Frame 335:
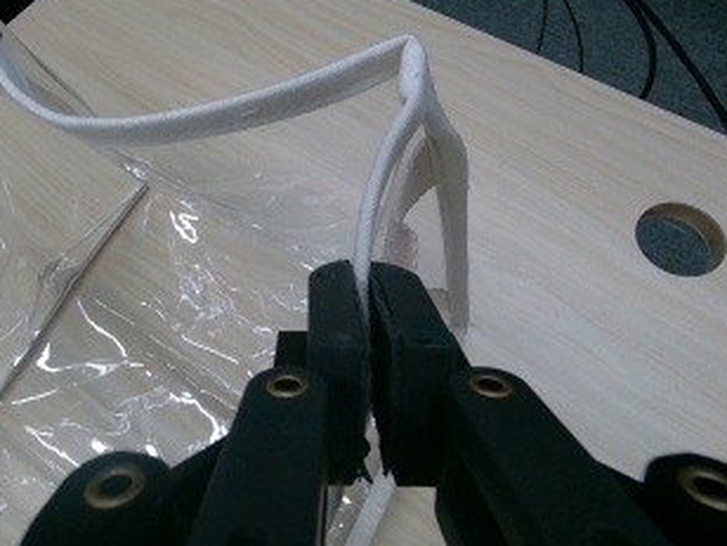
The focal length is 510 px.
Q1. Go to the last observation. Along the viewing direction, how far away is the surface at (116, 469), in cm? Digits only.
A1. 5.6

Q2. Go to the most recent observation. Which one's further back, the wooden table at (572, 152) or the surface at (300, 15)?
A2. surface at (300, 15)

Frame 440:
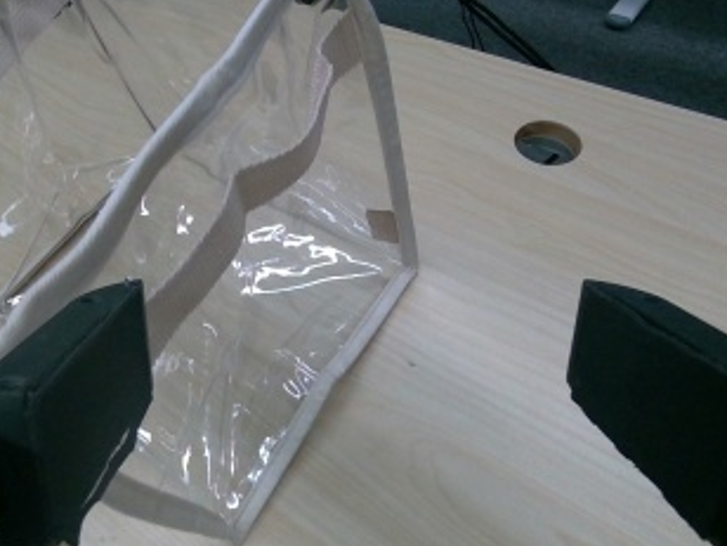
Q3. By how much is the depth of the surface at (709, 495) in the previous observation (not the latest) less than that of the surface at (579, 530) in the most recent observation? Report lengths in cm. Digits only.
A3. 20.5

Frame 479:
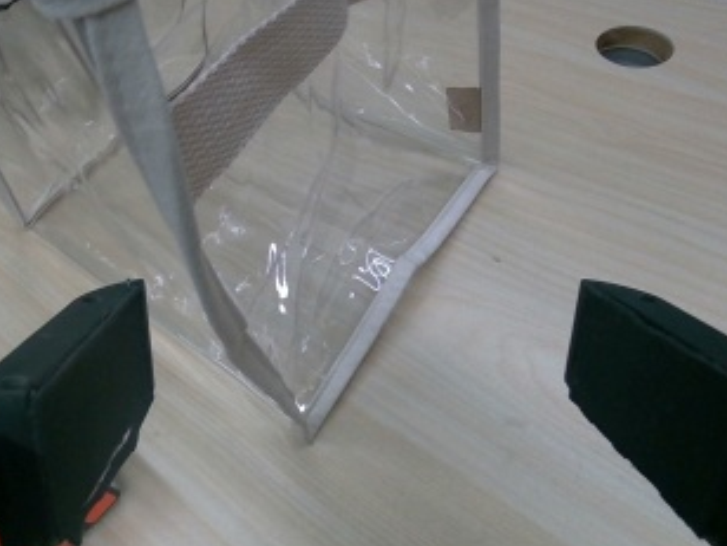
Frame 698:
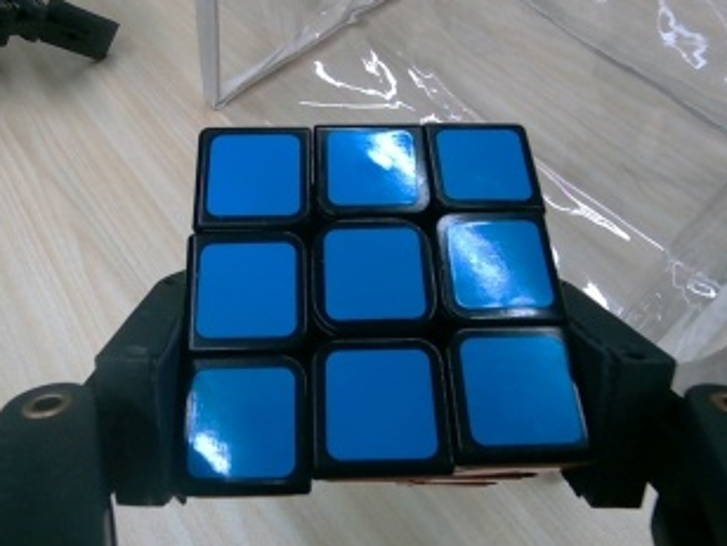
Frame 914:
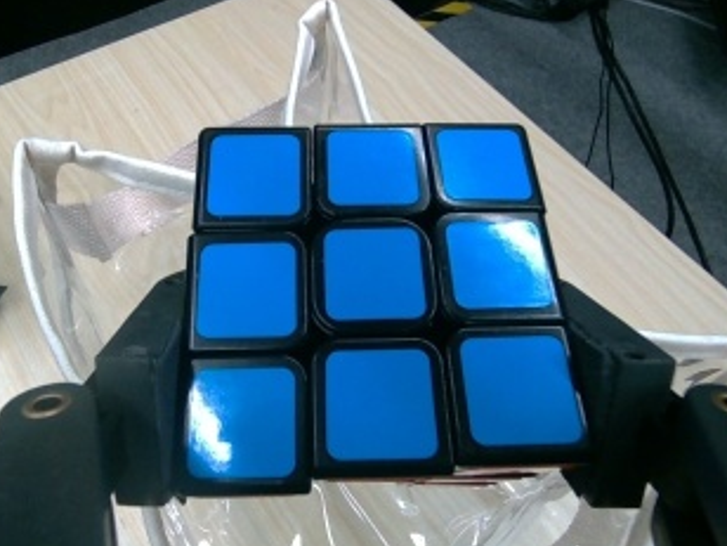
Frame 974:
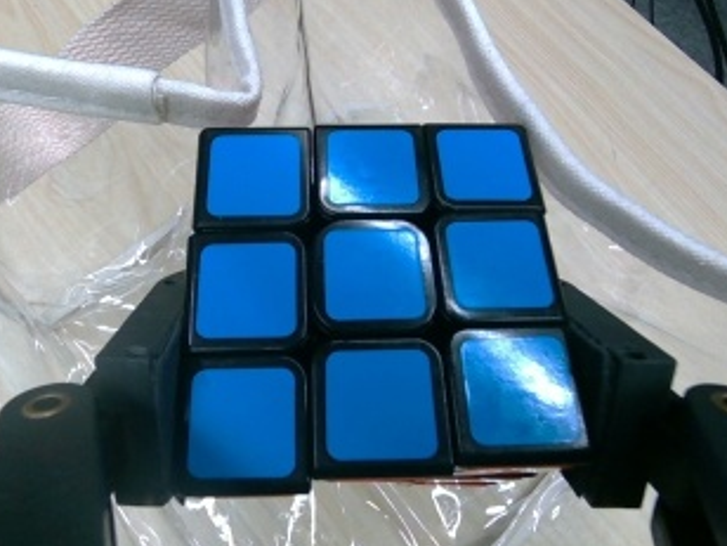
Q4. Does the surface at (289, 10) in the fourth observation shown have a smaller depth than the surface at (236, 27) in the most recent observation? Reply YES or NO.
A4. NO

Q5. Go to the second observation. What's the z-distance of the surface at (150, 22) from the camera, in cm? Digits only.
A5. 53.6

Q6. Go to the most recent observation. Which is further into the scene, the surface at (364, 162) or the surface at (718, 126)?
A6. surface at (718, 126)

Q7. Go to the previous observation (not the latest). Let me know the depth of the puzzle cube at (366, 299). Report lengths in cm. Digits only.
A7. 8.1

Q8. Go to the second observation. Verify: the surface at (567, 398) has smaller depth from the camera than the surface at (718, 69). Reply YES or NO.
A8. YES

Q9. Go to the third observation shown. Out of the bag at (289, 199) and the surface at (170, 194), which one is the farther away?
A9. bag at (289, 199)

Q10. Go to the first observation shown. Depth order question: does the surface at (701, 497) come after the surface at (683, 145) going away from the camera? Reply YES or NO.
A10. NO

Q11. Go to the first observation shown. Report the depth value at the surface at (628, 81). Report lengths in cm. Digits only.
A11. 113.4

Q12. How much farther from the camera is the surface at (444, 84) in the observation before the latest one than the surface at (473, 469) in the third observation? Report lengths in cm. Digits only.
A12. 27.3

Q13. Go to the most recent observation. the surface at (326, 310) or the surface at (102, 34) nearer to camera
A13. surface at (326, 310)

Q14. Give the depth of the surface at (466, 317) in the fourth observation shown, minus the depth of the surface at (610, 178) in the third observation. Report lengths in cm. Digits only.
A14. -23.4

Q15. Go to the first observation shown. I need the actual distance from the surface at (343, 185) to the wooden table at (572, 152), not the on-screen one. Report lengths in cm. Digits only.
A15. 15.4

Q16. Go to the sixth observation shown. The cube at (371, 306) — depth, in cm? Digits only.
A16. 7.9

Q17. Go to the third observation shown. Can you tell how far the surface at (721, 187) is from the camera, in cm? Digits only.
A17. 30.6

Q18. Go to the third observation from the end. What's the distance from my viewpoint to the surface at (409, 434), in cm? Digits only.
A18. 7.2

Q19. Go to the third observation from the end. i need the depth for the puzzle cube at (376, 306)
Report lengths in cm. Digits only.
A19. 7.9

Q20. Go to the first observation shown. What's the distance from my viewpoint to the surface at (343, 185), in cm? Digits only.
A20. 35.2

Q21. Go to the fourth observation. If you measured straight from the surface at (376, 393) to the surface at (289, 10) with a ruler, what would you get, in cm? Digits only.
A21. 30.8

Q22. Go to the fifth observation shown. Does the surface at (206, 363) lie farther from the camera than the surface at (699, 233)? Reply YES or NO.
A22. NO

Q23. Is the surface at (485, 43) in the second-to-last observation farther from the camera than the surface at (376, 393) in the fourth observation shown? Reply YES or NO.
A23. YES

